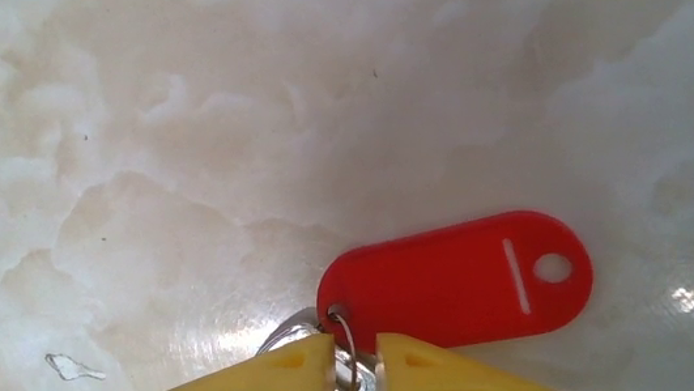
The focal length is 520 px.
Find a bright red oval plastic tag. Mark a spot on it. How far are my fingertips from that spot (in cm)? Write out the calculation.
Where the fingertips would meet: at (356, 358), depth ≈ 9.3 cm
Bright red oval plastic tag: at (458, 283), depth ≈ 8.9 cm
Ahead = object depth − fingertip depth = 8.9 − 9.3 = -0.4 cm
Right of the fingertips ≈ 1.7 cm
Down from the fingertips ≈ -1.5 cm
Total distance = √(ahead² + right² + down²) = √((-0.4)² + 1.7² + (-1.5)²) = 2.3 cm
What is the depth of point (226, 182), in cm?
10.0
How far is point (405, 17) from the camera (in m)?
0.084
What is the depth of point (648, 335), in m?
0.085
